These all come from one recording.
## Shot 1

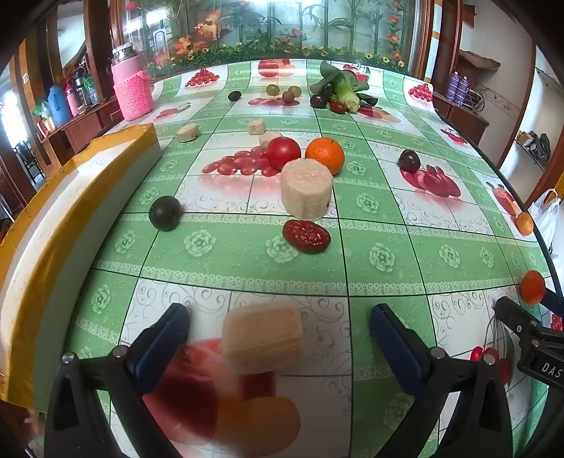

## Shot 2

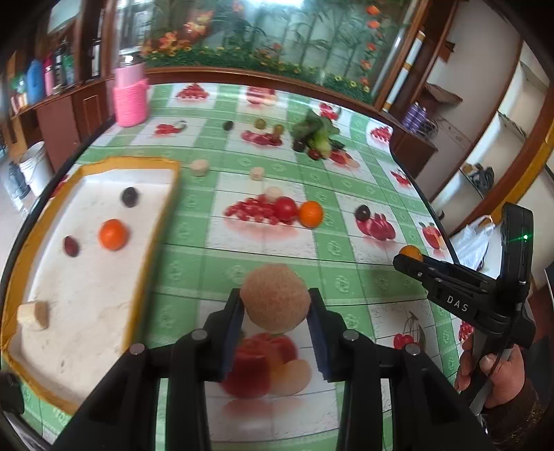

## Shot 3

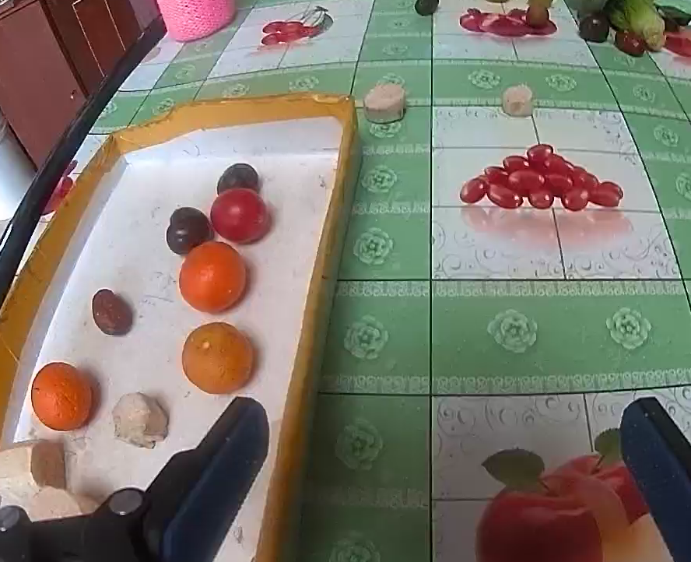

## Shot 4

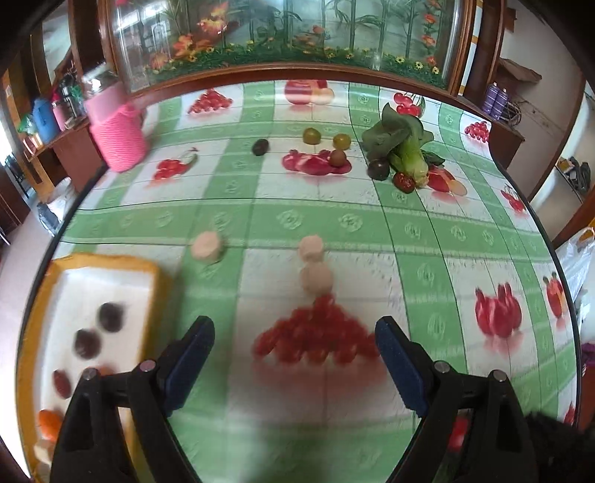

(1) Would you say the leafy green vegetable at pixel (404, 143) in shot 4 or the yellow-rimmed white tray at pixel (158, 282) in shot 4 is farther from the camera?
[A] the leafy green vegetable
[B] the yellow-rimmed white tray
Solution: A
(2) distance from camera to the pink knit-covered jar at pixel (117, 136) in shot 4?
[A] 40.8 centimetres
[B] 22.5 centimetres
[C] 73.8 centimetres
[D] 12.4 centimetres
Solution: B
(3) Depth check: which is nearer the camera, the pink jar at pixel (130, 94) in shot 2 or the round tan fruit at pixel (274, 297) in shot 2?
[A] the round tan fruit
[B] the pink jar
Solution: A
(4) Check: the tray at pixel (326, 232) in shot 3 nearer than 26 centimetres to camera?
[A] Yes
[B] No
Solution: A
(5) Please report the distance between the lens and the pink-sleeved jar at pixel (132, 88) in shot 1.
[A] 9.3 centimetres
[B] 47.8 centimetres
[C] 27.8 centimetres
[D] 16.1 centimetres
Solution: C
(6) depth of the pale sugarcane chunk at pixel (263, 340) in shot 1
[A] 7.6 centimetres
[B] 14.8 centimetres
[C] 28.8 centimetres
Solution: A
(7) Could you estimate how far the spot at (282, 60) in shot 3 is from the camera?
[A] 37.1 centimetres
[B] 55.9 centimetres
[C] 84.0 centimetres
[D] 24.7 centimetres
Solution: A
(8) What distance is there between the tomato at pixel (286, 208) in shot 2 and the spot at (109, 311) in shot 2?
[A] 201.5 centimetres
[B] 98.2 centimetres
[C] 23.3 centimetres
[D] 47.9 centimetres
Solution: C
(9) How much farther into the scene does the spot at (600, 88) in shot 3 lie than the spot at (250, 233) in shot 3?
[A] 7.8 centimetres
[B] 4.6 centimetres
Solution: B
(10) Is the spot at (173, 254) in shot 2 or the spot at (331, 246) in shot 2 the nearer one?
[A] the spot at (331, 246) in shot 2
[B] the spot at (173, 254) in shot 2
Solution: B
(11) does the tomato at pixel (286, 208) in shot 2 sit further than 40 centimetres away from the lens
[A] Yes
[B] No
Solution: B
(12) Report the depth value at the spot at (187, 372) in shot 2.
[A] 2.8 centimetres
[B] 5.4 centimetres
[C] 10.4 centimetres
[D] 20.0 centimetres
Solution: B
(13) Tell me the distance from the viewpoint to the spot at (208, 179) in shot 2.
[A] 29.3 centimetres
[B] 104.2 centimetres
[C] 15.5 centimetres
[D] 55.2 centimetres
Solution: A
